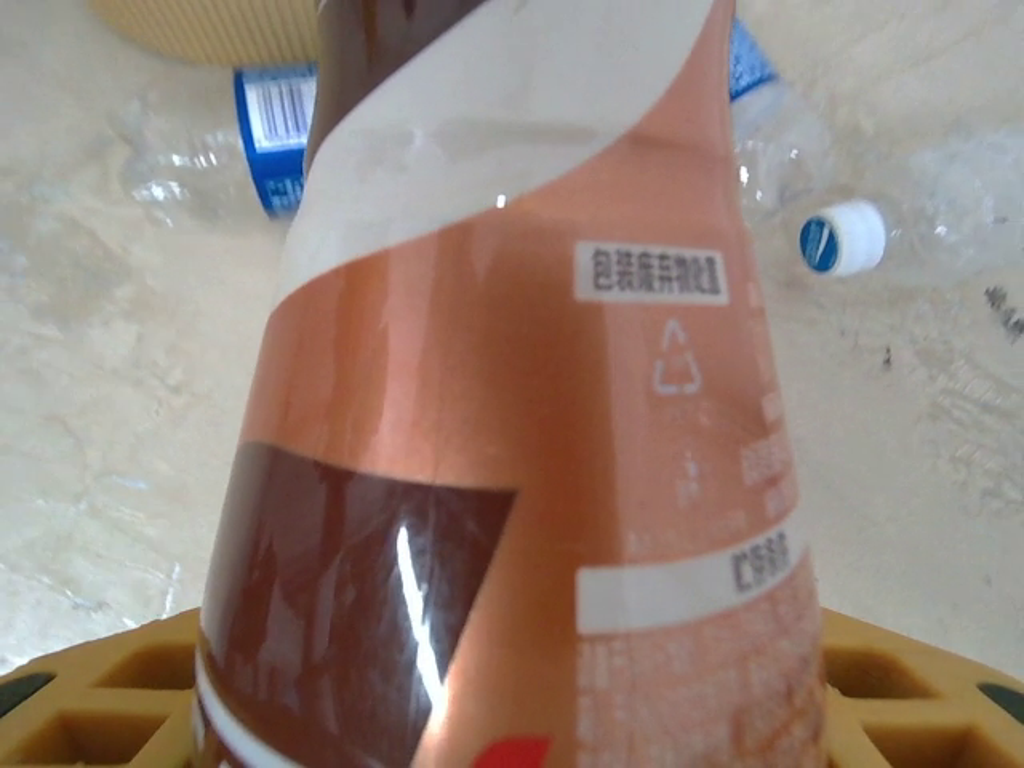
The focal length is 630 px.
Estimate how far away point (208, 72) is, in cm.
28.5
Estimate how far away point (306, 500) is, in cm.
5.4
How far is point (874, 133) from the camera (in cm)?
32.6
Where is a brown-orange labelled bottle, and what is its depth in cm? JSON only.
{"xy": [528, 400], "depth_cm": 5.2}
